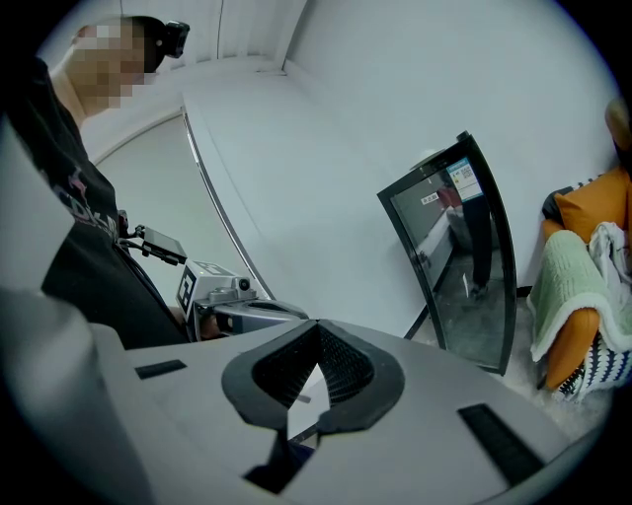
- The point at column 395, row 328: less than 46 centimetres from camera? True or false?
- false
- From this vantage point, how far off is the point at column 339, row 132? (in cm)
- approximately 102.1 centimetres
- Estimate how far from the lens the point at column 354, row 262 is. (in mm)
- approximately 834 millimetres
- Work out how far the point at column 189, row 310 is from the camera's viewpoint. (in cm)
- approximately 14.7 centimetres
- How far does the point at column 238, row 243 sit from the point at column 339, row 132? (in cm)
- approximately 113.1 centimetres
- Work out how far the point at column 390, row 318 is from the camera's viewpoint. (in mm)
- approximately 866 millimetres
